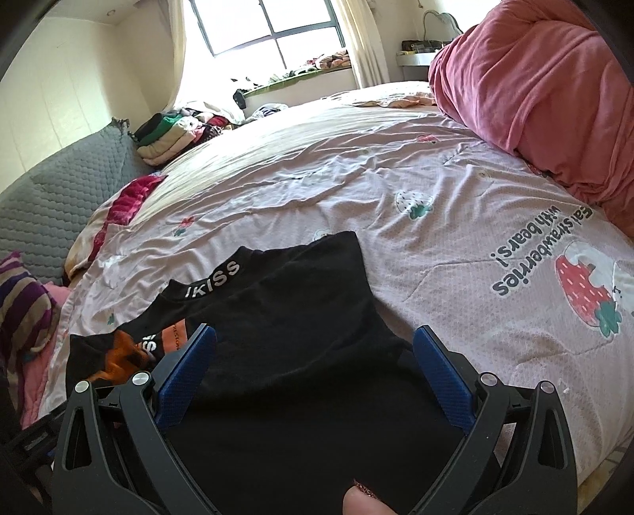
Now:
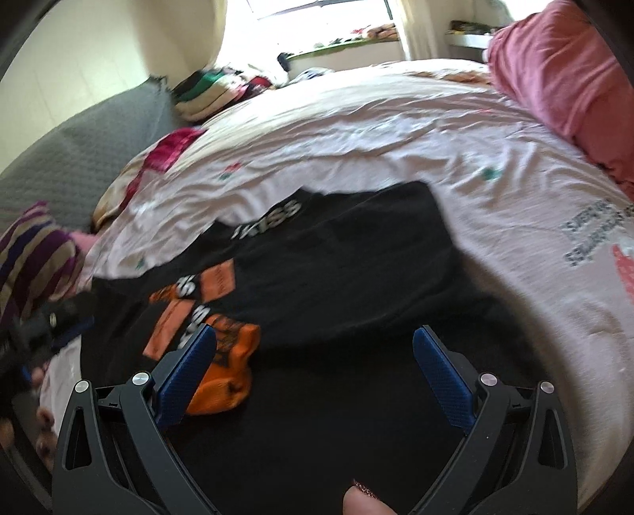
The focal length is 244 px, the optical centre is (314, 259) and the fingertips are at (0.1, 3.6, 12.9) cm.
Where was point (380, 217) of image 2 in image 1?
[307, 273]
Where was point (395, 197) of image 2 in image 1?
[320, 252]
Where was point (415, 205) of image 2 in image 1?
[338, 258]
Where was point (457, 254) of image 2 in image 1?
[374, 304]
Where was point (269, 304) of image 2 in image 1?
[218, 358]
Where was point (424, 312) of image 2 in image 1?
[339, 363]
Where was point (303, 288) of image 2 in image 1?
[242, 344]
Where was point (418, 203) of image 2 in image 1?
[342, 255]
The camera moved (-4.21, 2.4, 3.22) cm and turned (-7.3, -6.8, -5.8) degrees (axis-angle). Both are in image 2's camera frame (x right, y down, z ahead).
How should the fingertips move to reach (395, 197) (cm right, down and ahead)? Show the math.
Same point in image 1: (320, 252)
Lens distortion: too large to triangulate
Depth by eye: about 23.4 cm
Right of the camera: about 8.2 cm
Down from the camera: about -6.4 cm
Offset = (right, down, depth) - fingertips = (8.2, -6.4, 23.4) - (0.1, 3.6, 12.9) = (8.1, -10.0, 10.5) cm
If I closed now, would that point be between the fingertips? no
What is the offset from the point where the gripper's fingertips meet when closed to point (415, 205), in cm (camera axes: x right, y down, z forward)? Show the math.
Same point in image 1: (338, 258)
Lens distortion: too large to triangulate
Depth by eye: about 21.8 cm
Right of the camera: about 9.7 cm
Down from the camera: about -5.2 cm
Offset = (right, down, depth) - fingertips = (9.7, -5.2, 21.8) - (0.1, 3.6, 12.9) = (9.6, -8.8, 8.9) cm
If I closed now, would that point be between the fingertips? no
